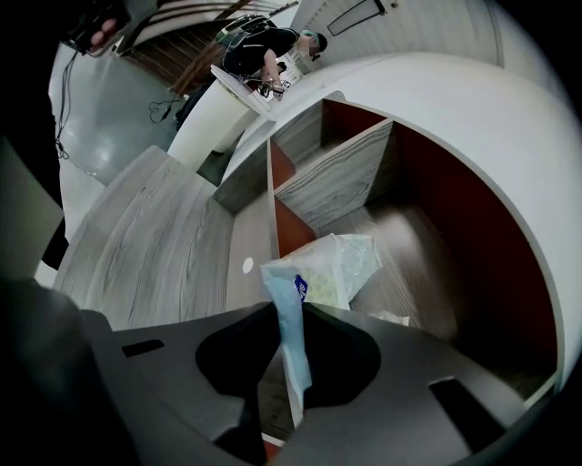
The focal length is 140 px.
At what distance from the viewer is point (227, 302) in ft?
1.256

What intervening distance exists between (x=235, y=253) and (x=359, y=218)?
1.362ft

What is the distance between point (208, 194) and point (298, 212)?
0.481 m

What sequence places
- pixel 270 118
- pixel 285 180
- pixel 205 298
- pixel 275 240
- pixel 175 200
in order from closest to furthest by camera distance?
pixel 275 240, pixel 285 180, pixel 205 298, pixel 175 200, pixel 270 118

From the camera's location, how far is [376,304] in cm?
17.1

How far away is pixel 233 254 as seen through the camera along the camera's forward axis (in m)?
0.477

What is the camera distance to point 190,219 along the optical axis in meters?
0.411

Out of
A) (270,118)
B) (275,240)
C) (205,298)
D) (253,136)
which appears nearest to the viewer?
(275,240)

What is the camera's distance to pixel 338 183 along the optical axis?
0.674 ft

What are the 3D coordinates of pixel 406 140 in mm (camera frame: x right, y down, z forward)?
(150, -119, 127)

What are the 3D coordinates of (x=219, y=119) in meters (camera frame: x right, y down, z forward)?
(-0.468, -0.731, 0.683)

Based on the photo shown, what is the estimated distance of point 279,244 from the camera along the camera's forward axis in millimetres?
161

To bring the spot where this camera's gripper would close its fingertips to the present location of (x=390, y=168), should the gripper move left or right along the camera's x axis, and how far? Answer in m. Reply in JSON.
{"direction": "right", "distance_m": 0.170}

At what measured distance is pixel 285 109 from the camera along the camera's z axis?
104.9cm

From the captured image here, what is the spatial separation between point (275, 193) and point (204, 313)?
382 mm

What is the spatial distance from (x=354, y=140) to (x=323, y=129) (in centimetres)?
31.5

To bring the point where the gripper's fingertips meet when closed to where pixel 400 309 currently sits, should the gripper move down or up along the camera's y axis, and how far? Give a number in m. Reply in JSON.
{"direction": "down", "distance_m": 0.057}

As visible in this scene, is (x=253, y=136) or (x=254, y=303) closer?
(x=254, y=303)

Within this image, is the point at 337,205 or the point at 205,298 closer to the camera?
the point at 337,205

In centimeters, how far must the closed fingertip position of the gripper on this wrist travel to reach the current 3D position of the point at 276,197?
15.2

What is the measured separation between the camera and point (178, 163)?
432 millimetres

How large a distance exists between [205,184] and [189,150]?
601 mm

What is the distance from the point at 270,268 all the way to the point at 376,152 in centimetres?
20.7

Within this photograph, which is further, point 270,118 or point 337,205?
point 270,118

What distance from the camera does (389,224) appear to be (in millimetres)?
208

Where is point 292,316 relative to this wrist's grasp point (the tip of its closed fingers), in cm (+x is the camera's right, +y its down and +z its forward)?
(0.7, 1.2, -1.0)

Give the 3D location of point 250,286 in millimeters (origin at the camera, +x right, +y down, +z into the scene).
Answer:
(-112, 147, 352)
